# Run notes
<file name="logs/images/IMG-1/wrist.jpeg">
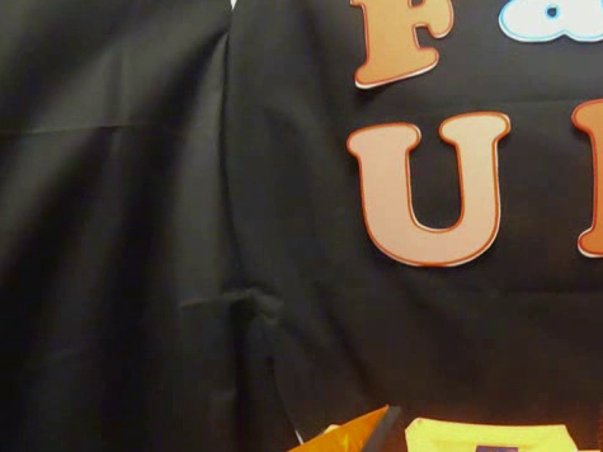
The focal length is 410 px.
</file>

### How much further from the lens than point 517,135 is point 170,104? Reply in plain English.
The difference in camera distance, point 170,104 minus point 517,135, is 22.0cm.

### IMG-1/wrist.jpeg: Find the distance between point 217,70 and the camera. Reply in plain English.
Seen from the camera, point 217,70 lies at a depth of 95.3cm.

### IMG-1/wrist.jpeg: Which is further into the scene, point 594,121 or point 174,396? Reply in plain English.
Of point 594,121 and point 174,396, the camera is farther from point 174,396.

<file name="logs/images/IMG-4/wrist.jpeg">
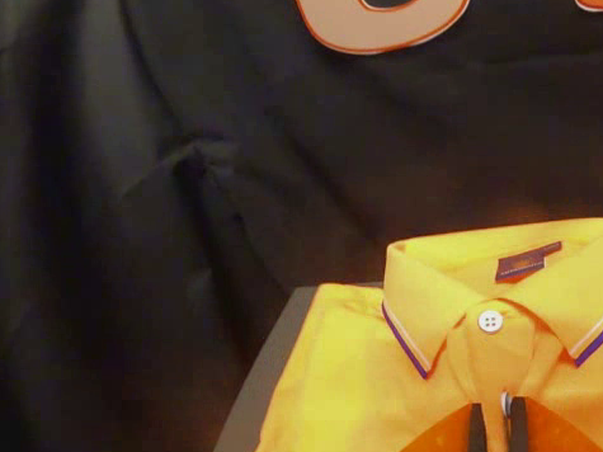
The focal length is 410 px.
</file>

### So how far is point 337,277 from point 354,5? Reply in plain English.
distance from point 337,277 to point 354,5 is roughly 61.8cm

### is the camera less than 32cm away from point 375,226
No.

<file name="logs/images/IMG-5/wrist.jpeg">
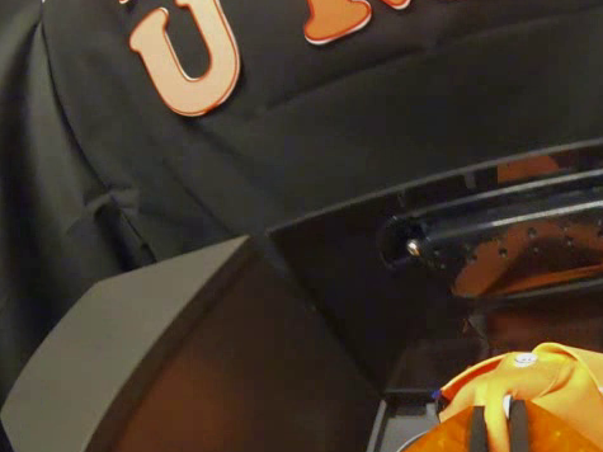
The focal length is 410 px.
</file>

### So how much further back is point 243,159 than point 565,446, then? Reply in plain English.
Taking point 565,446 as the reference, point 243,159 is farther away by 77.6cm.

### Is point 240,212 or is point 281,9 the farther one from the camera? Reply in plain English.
Between point 240,212 and point 281,9, the more distant from the lens is point 240,212.

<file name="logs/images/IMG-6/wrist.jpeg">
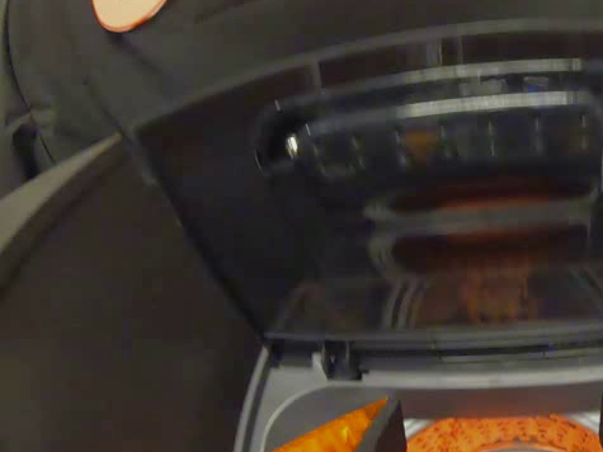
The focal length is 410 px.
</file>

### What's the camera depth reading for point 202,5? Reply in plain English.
The camera sees point 202,5 at a depth of 60.9cm.

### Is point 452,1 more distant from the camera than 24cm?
Yes.

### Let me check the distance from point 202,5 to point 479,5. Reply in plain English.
As the crow flies, point 202,5 to point 479,5 is 46.9cm.

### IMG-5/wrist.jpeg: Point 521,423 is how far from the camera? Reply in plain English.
The camera is separated from point 521,423 by 10.4cm.

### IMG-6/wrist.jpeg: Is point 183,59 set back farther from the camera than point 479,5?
Yes.

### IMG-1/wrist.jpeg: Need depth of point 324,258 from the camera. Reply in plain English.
Measured from the camera, point 324,258 is 87.6cm away.

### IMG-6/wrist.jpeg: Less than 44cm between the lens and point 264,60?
No.

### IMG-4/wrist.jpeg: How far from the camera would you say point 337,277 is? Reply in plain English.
The range from the camera to point 337,277 is 89.5cm.

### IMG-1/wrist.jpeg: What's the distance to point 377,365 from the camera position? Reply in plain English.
Looking through the camera, point 377,365 is about 83.5cm away.

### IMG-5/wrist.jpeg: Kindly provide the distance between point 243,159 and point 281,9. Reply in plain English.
A straight line from point 243,159 to point 281,9 would be 35.3cm long.

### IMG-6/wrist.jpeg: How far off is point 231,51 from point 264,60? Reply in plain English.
distance from point 264,60 to point 231,51 is roughly 7.1cm

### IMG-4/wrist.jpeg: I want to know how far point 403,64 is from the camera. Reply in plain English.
Relative to the camera, point 403,64 sits at a depth of 57.4cm.

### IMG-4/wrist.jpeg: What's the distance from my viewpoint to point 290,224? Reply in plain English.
The image puts point 290,224 at a depth of 83.4cm.

